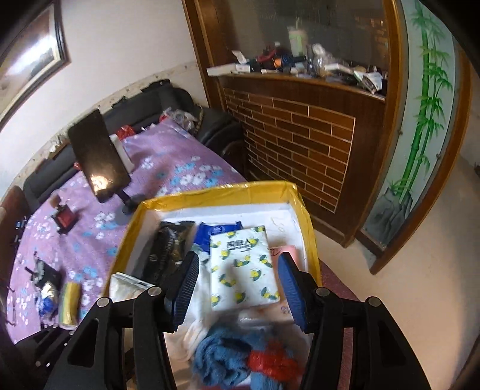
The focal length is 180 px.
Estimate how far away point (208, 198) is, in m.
0.24
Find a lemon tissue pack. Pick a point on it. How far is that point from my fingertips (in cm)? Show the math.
Where the fingertips would meet: pixel (238, 258), depth ≈ 12.9 cm
Lemon tissue pack: pixel (243, 270), depth ≈ 14.3 cm
Ahead = object depth − fingertip depth = 14.3 − 12.9 = 1.4 cm
Right of the fingertips ≈ 0.4 cm
Down from the fingertips ≈ 1.4 cm
Straight-line distance = √(ahead² + right² + down²) = √(1.4² + 0.4² + 1.4²) = 2.0 cm
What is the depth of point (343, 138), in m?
0.59
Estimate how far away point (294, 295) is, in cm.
7.9
